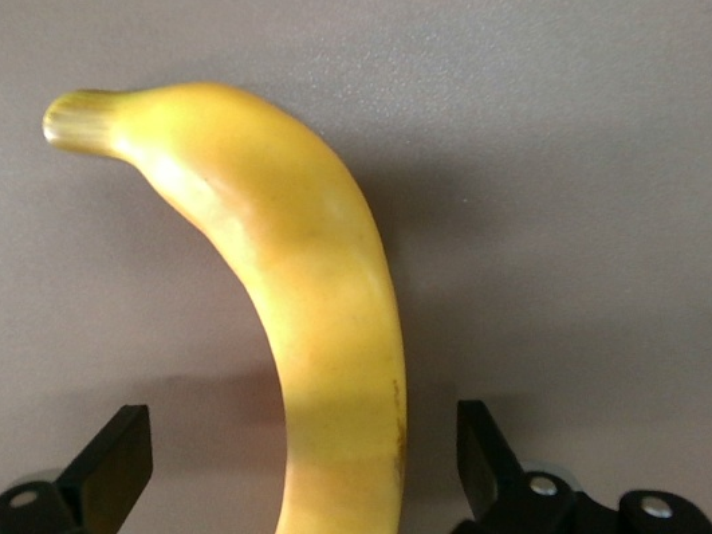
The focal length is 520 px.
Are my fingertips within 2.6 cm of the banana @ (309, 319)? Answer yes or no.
no
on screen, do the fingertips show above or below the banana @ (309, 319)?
below
